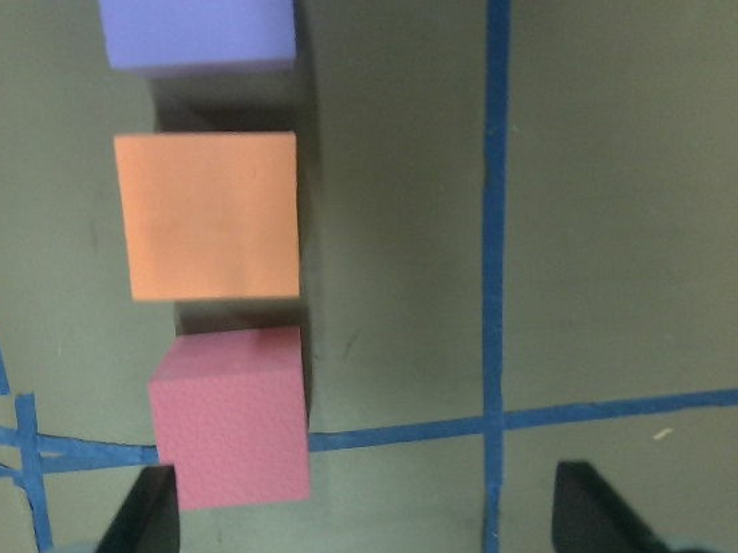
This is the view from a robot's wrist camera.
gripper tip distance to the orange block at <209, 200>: 11.1 cm
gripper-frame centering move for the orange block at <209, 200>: left by 5.1 cm / up by 6.6 cm
